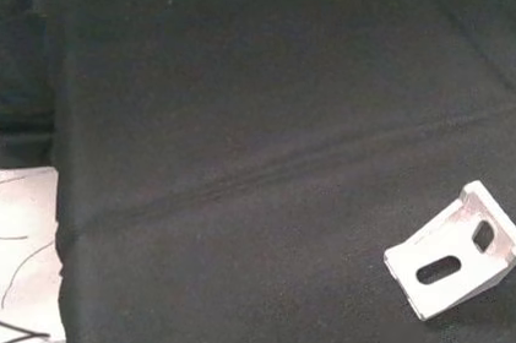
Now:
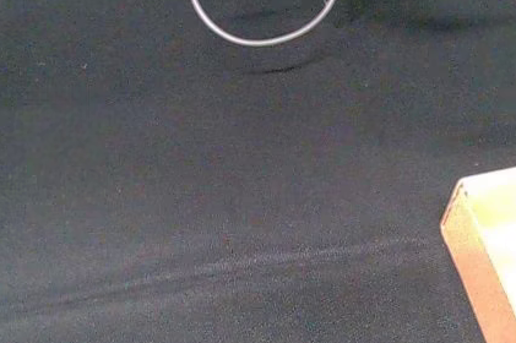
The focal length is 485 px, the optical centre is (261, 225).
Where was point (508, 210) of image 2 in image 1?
out of view
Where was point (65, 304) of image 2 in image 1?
[213, 194]
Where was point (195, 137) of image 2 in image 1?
[294, 48]
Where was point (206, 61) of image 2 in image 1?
out of view
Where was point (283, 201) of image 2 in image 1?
[390, 89]
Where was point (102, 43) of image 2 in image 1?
out of view
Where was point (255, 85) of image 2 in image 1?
out of view
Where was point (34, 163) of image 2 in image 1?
[147, 85]
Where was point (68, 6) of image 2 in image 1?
out of view
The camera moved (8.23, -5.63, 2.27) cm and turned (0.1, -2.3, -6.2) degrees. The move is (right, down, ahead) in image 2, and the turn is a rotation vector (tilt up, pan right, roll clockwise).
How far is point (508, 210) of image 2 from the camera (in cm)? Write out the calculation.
Same point in image 1: out of view, so can't triangulate
Depth by eye: about 22.2 cm
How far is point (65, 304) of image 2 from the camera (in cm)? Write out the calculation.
Same point in image 1: (213, 194)
Lens distortion: small
Corrected for the turn = (213, 194) rotated by (-0.1, 2.3, 6.2) degrees = (236, 191)
Disparity in x = 236 - 65 = 171 px
Pixels from centre = 236 - 261 = -25 px
Depth = (focal length * move right - pixels from centre * move ahead) / disparity = (485 * 8.23 - (-25) * 2.27) / 171 = (3991.55 - (-56.75)) / 171 = 4048.3 / 171 = 23.7 cm
